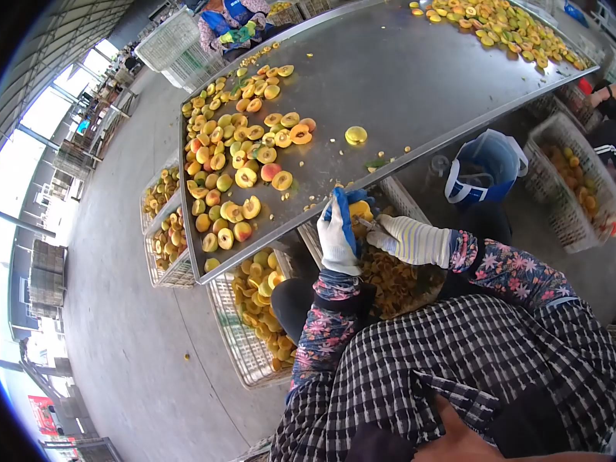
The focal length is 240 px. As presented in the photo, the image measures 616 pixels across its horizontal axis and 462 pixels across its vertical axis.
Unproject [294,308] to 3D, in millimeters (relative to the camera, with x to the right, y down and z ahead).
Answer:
(-31, 161, 480)

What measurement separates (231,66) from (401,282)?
4.786 feet

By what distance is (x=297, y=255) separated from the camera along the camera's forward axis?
911mm

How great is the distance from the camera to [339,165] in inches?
25.83

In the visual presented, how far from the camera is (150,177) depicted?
2028 mm

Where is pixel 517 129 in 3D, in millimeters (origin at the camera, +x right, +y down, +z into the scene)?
(1032, -528, 757)

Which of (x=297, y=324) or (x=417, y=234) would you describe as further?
(x=297, y=324)

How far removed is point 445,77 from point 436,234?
69.0 cm

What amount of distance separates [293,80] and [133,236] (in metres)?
2.11

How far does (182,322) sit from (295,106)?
139.4 centimetres

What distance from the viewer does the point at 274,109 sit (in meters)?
0.86

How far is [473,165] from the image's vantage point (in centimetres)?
75.2

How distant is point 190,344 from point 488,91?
1.94m

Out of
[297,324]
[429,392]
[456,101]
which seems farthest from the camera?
[456,101]

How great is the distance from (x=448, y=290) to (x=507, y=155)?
0.58 meters

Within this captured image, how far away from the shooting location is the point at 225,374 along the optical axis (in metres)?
1.09

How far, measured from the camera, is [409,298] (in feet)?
2.53

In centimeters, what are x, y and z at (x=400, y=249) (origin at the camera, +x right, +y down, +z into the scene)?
(14.1, 2.9, 34.3)

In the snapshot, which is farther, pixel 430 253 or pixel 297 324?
pixel 297 324

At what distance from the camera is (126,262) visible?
74.11 inches

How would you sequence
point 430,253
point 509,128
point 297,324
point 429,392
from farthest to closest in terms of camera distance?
point 509,128, point 297,324, point 430,253, point 429,392

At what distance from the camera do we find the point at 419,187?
3.132 ft
